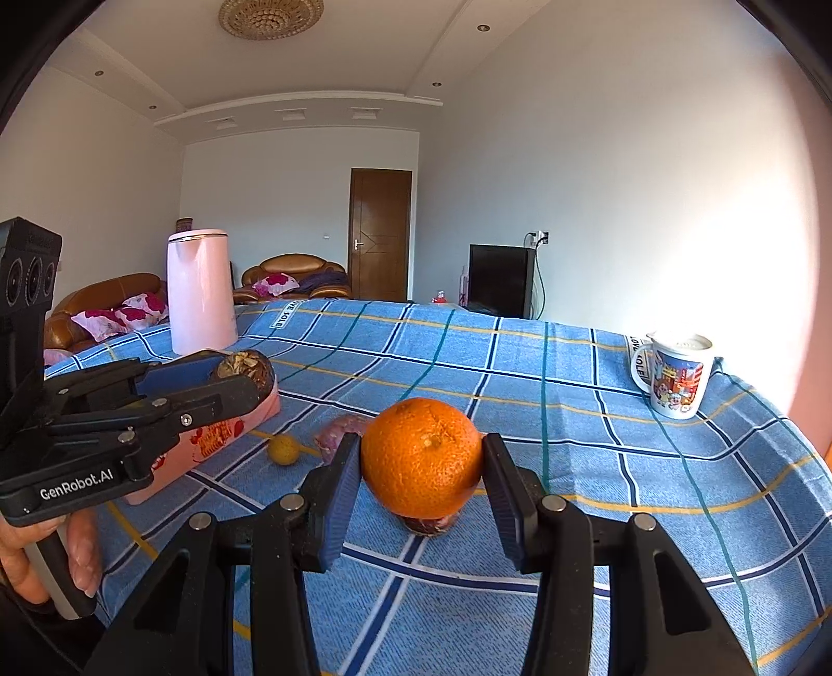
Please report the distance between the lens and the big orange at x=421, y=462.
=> 10 centimeters
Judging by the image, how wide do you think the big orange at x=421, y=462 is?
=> 4 centimeters
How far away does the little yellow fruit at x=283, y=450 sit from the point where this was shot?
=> 23 centimeters
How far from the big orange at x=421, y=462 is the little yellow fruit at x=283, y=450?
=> 17 centimeters
